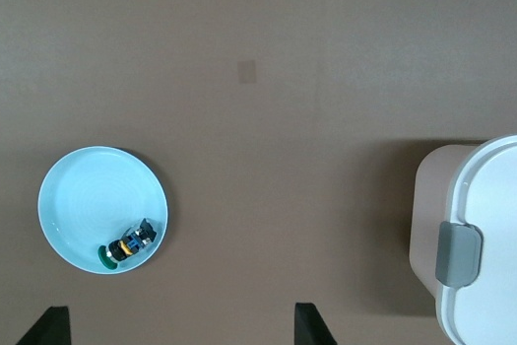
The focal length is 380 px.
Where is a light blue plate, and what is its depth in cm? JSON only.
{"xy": [99, 190], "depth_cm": 54.4}
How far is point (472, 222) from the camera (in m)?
0.37
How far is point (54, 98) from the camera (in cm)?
52.9
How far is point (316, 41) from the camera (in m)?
0.50
